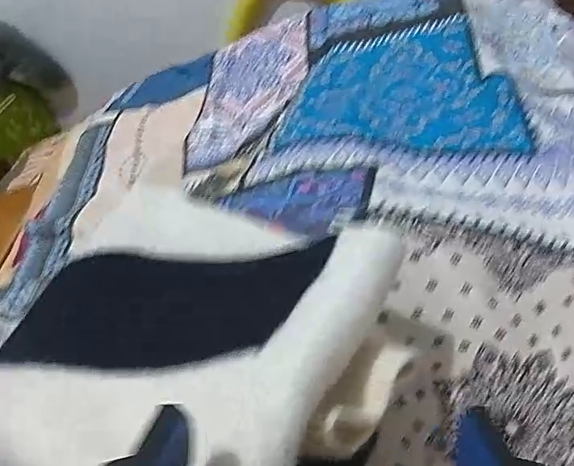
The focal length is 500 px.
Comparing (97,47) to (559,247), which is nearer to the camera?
(559,247)

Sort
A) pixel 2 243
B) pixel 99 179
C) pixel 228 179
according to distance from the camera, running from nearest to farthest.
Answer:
pixel 228 179, pixel 99 179, pixel 2 243

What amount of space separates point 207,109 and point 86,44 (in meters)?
1.18

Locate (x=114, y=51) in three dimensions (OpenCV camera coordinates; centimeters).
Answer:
(-60.1, -64.4, 158.8)

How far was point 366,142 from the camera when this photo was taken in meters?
0.43

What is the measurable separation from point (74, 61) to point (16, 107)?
0.873 ft

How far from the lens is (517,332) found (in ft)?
0.92

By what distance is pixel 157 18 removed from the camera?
1.49 m

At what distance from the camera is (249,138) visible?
1.990 feet

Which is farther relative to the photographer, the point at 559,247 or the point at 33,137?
the point at 33,137

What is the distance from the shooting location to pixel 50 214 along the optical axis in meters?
0.68

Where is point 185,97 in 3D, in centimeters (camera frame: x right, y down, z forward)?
(-15.9, -21.3, 75.3)

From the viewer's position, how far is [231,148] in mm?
620

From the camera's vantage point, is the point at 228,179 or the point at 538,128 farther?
the point at 228,179

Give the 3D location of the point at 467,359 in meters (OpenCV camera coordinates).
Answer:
(0.108, 0.075, 0.280)

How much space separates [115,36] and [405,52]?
1299 mm

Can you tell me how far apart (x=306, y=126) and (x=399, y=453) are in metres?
0.33

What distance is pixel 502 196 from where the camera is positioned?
369mm

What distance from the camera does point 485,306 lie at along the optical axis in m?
0.29

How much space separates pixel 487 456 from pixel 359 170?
32.6cm

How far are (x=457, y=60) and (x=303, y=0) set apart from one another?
3.345 ft

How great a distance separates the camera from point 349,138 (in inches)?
17.28

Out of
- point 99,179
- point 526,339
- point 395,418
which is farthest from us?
point 99,179
